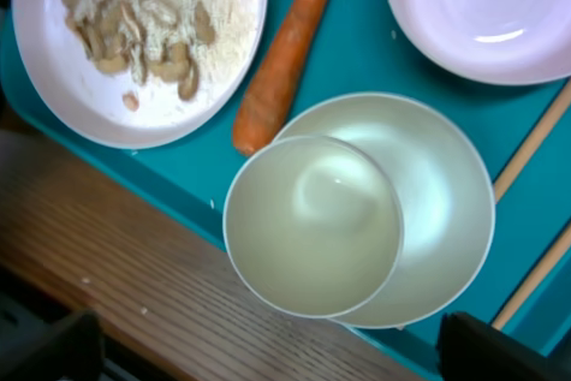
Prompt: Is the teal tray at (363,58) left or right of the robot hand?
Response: Right.

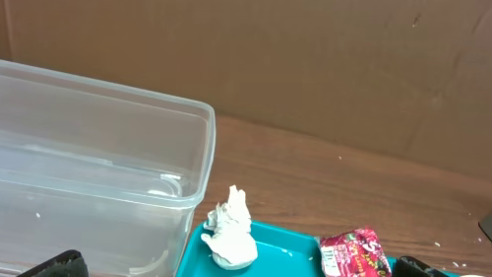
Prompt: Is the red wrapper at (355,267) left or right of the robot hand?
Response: Right.

